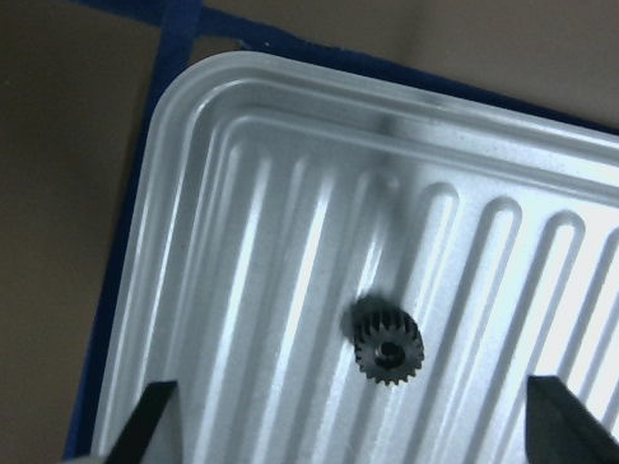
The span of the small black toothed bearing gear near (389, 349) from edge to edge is 0.8in.
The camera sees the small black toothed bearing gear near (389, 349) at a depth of 7.3in.
